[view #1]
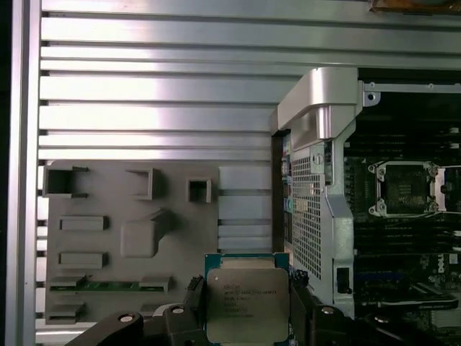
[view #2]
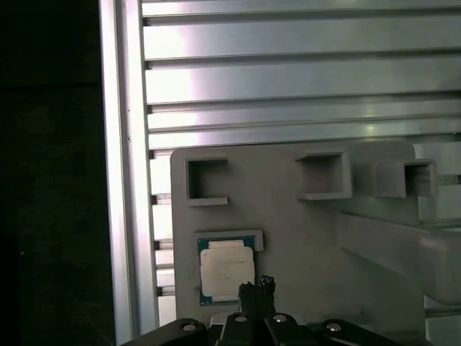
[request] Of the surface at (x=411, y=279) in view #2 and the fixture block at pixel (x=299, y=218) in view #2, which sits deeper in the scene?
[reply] As for the surface at (x=411, y=279) in view #2 and the fixture block at pixel (x=299, y=218) in view #2, the farther away is the fixture block at pixel (x=299, y=218) in view #2.
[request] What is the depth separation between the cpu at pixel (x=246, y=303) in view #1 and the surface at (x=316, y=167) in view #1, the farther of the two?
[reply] The depth of the surface at (x=316, y=167) in view #1 minus the depth of the cpu at pixel (x=246, y=303) in view #1 comes out to 10.6 cm.
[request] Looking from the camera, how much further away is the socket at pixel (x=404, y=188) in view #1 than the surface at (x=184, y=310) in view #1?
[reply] Behind the surface at (x=184, y=310) in view #1, at a greater camera distance, sits the socket at pixel (x=404, y=188) in view #1, by 27.4 cm.
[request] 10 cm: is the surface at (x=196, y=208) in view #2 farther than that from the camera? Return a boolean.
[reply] True
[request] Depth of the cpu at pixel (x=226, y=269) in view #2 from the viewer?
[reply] The cpu at pixel (x=226, y=269) in view #2 is at a depth of 25.1 cm.
